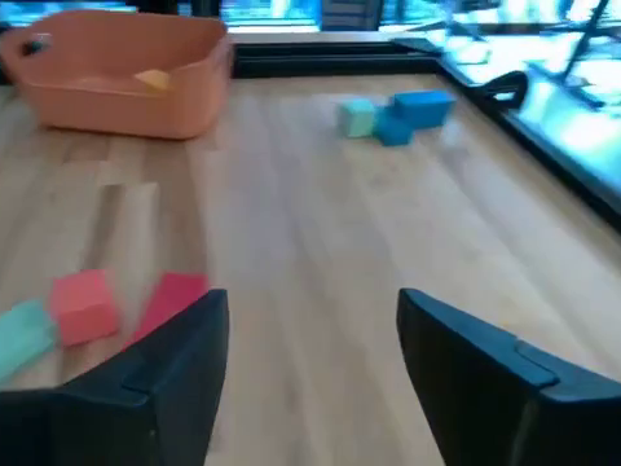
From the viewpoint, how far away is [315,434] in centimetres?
21.1

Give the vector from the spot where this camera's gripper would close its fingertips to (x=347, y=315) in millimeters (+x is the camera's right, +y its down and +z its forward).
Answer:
(21, 33, 159)

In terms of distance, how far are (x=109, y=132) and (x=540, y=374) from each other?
0.429 metres

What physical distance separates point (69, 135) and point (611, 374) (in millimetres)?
474

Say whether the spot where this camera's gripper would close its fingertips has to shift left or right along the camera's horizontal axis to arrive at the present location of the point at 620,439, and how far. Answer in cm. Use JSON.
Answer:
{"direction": "right", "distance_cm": 3.1}

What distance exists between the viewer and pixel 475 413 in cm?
7.4

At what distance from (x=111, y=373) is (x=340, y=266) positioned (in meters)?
0.245

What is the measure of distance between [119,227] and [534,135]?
1.349 feet

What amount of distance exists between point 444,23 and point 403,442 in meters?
3.691

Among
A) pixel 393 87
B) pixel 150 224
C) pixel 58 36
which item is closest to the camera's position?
pixel 150 224

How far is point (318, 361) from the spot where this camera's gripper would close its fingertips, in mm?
143

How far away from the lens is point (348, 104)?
0.433 meters

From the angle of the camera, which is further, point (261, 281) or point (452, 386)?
point (261, 281)

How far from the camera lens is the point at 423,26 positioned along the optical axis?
3.386m

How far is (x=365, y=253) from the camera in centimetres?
31.3

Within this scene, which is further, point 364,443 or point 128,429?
point 364,443

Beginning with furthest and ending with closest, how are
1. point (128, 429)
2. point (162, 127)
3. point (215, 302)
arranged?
point (162, 127) → point (215, 302) → point (128, 429)

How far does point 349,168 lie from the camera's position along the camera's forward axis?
39.6 cm

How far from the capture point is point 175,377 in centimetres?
6.5

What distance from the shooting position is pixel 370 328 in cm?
26.3

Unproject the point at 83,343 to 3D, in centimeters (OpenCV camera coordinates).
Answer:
(-13.1, 6.4, 23.2)

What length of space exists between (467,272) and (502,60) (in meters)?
3.354

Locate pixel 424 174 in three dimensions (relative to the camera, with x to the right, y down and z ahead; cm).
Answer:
(10.6, -5.5, 40.0)

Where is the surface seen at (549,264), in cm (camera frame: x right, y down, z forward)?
(17.5, 2.3, 32.2)

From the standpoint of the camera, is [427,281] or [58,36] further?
[58,36]

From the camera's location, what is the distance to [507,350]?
0.241 feet

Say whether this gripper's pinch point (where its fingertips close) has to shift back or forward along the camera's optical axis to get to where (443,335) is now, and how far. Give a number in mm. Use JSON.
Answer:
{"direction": "back", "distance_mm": 27}
